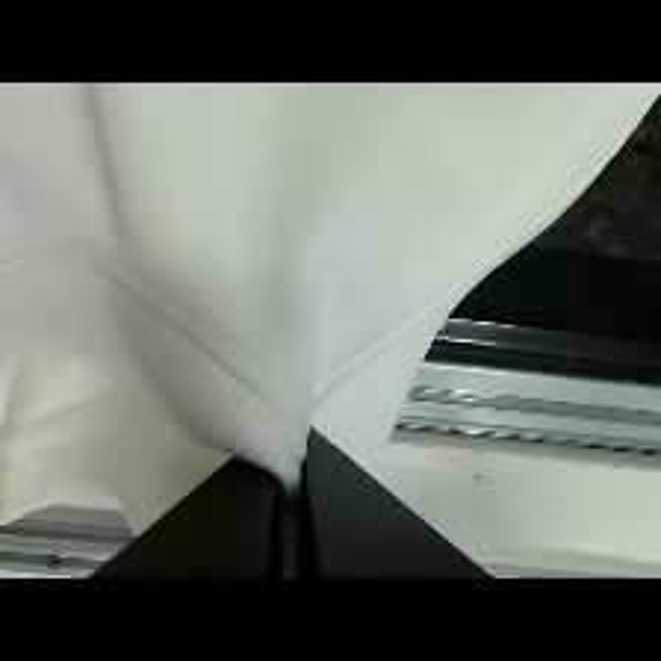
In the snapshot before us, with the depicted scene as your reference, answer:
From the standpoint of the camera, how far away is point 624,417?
0.354 m

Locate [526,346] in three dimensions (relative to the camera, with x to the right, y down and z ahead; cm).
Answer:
(12.1, -1.0, 34.0)

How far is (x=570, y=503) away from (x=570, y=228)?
0.156 metres

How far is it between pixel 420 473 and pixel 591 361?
106mm

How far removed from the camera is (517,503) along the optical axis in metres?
0.380

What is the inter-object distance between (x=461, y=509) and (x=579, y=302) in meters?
0.131

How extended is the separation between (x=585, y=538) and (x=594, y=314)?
0.449ft

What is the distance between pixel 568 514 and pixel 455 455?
2.98 inches

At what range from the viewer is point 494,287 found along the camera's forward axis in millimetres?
327

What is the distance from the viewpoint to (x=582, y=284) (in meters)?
0.326

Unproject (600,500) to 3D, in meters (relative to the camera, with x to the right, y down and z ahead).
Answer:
(0.174, 0.074, 0.376)

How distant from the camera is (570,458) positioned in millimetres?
366

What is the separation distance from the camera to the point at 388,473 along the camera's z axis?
374mm

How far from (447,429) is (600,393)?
79 mm

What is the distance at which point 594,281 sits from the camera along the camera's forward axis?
325 mm

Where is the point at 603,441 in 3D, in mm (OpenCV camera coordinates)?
(168, 40, 361)

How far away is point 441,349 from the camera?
343 millimetres

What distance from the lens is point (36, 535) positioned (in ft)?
1.257
